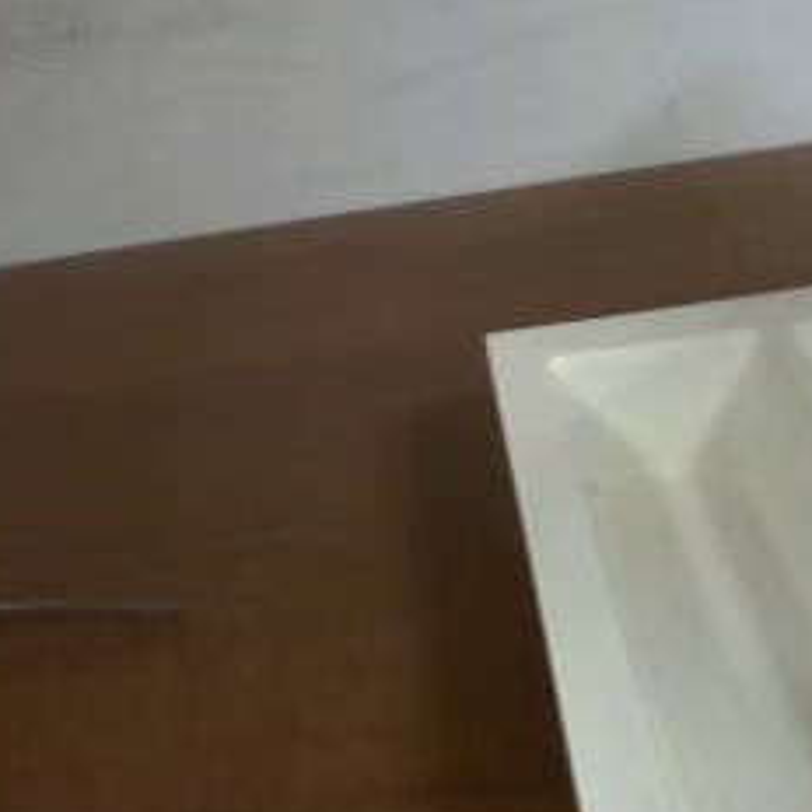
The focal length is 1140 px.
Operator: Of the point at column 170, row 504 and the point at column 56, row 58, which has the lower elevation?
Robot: It's the point at column 170, row 504.
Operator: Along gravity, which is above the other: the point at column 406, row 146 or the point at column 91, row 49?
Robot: It's the point at column 91, row 49.
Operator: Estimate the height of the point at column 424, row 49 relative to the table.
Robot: It's 3.2 in up.
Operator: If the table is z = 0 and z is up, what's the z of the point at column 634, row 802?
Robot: It's 1.9 in up.
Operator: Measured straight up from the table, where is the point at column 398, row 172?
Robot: Its height is 0.7 in.
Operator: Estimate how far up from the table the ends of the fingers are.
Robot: I'd estimate 6.7 in.
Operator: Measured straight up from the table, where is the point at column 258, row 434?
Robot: It's 0.0 in up.
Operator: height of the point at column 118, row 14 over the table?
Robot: Its height is 4.8 in.
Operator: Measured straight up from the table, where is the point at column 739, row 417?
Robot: It's 0.9 in up.
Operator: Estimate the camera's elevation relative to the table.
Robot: The camera is at 9.7 in.
